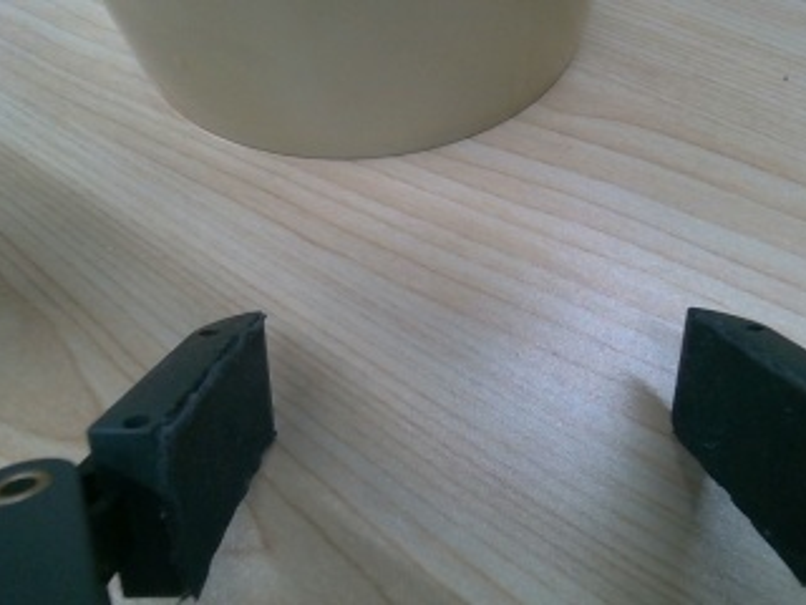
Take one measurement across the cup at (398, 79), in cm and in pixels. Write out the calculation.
Actual size ≈ 10.1 cm
Edges: (154, 79), (555, 79)
Size in the image = 555 − 154 = 401 px
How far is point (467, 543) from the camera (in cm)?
9.3
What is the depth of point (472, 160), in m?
0.135
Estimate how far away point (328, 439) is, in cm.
10.1
